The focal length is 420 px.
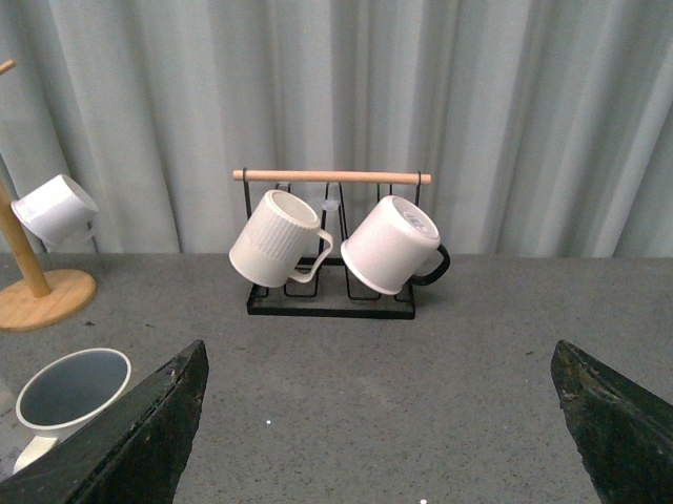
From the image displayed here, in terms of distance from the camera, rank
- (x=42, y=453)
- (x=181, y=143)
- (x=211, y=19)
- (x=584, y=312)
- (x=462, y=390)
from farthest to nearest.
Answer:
(x=181, y=143) → (x=584, y=312) → (x=211, y=19) → (x=462, y=390) → (x=42, y=453)

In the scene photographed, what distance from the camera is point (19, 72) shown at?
1.822ft

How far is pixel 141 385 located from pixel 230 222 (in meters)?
0.612

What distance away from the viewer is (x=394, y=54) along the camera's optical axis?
1.876ft

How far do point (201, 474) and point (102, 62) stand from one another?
50.9cm

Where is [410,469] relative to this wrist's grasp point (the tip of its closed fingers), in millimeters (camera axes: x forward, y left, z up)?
(273, -58, -169)

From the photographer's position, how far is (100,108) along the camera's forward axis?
564 millimetres

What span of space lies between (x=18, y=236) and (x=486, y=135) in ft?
2.160

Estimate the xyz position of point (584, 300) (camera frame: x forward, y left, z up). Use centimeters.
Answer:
(59.7, -35.4, -6.3)

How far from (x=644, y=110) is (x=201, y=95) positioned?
2.035 feet

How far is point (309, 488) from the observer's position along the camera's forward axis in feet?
1.174

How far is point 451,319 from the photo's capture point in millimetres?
558

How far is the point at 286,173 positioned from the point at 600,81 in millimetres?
449

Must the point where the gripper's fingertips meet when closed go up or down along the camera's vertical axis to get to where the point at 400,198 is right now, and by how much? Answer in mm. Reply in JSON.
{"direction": "up", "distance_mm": 93}

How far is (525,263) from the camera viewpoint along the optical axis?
69.2 centimetres

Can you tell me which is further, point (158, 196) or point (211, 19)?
point (158, 196)

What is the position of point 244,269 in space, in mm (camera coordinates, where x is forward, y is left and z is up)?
(506, 112, -15)

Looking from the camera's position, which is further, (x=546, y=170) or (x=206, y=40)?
(x=546, y=170)

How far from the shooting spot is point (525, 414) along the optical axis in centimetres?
42.5

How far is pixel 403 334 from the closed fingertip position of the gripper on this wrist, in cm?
44.5

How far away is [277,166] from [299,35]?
19.0 centimetres

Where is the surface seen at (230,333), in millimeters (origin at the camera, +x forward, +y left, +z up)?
(530, 135, -97)

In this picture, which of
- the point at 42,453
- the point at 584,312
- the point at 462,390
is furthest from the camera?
the point at 584,312

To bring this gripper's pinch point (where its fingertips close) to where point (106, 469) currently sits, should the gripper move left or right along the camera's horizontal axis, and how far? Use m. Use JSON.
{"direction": "left", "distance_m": 0.043}

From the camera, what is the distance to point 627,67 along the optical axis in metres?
0.577

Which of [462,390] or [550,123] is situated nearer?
[462,390]

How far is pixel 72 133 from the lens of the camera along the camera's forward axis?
618 millimetres
